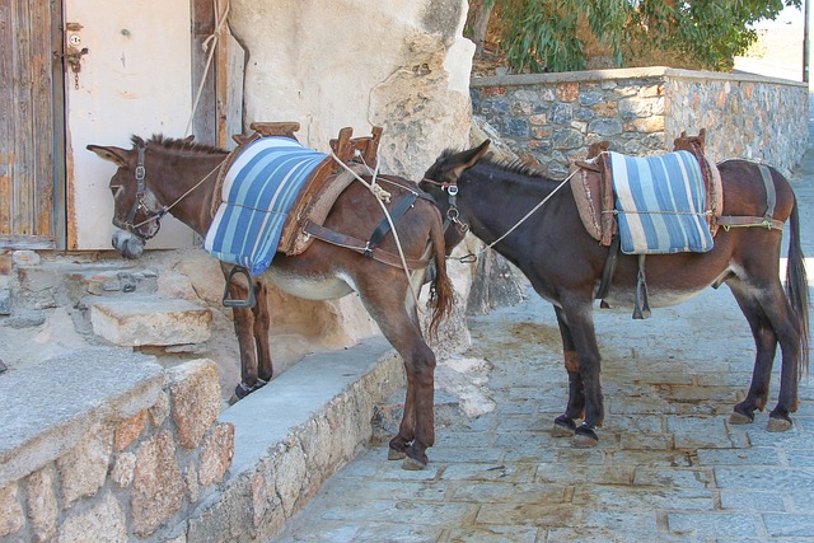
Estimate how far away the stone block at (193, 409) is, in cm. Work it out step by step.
Opposite edges: (183, 363), (196, 447)
Actual size ≈ 30.5 cm
Apparent size = √((196 − 183)² + (447 − 363)²) = 85 px
Focal length ≈ 960 px
Depth = focal length × actual size / apparent size = 960 × 30.5 / 85 = 344.5 cm
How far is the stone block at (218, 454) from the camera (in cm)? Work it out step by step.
Opposite edges: (221, 422), (208, 484)
Actual size ≈ 24.2 cm
Apparent size = √((221 − 208)² + (484 − 422)²) = 63 px
Depth = focal length × actual size / apparent size = 960 × 24.2 / 63 = 368.8 cm
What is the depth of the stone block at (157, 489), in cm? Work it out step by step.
Opposite edges: (159, 431), (151, 533)
Actual size ≈ 34.0 cm
Apparent size = √((159 − 151)² + (533 − 431)²) = 102 px
Depth = focal length × actual size / apparent size = 960 × 34.0 / 102 = 320.0 cm
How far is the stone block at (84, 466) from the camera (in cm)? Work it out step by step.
Opposite edges: (112, 426), (65, 507)
Actual size ≈ 27.1 cm
Apparent size = √((112 − 65)² + (507 − 426)²) = 94 px
Depth = focal length × actual size / apparent size = 960 × 27.1 / 94 = 276.8 cm
